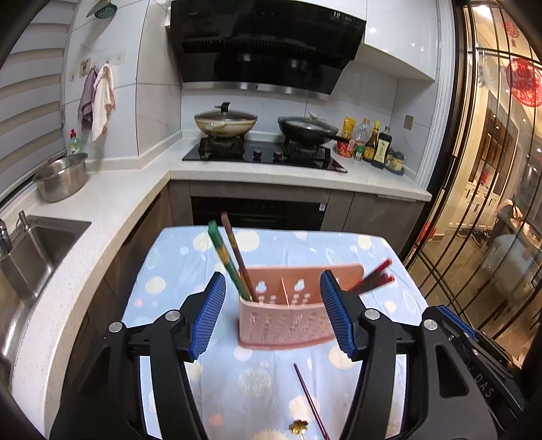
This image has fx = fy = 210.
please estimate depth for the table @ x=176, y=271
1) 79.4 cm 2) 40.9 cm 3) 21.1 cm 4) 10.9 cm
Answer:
2
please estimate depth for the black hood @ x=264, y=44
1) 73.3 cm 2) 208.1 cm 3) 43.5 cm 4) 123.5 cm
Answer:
1
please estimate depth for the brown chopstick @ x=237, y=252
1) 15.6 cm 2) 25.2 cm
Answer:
2
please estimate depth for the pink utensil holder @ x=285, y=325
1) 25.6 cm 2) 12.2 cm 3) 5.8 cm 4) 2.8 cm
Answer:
1
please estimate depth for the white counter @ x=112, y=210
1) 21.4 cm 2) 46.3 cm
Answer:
2
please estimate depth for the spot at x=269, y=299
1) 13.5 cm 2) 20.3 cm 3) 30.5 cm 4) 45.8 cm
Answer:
3
